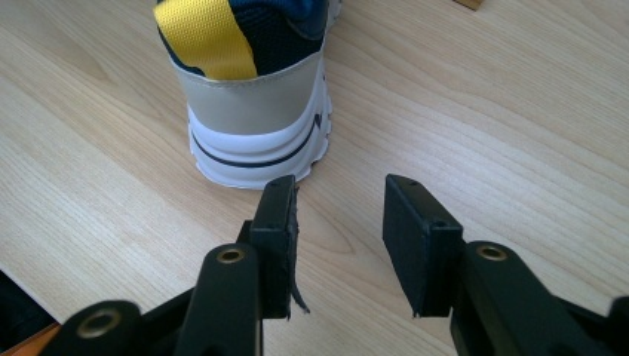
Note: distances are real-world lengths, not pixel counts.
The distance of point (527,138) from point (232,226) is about 18.5 centimetres.
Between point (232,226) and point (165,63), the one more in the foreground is point (232,226).
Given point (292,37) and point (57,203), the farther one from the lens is point (57,203).
